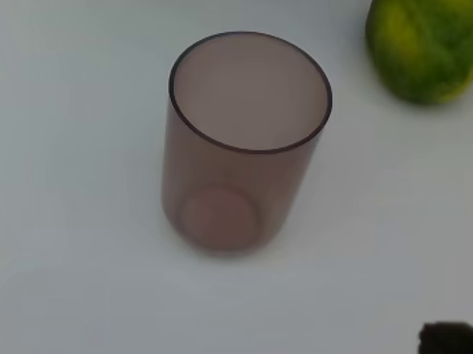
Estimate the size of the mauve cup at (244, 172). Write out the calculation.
Actual size ≈ 10.4 cm
Opposite edges: (239, 251), (255, 33)
Apparent size = √((255 − 239)² + (251 − 33)²) = 219 px
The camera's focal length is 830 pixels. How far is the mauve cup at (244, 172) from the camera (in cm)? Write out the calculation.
Depth = focal length × actual size ÷ apparent size = 830 × 10.4 ÷ 219 = 39.4 cm
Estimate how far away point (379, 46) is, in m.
0.455
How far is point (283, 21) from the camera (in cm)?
51.2
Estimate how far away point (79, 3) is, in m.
0.518
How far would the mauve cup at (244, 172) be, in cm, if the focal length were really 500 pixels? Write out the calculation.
Depth = focal length × actual size ÷ apparent size = 500 × 10.4 ÷ 219 = 23.7 cm
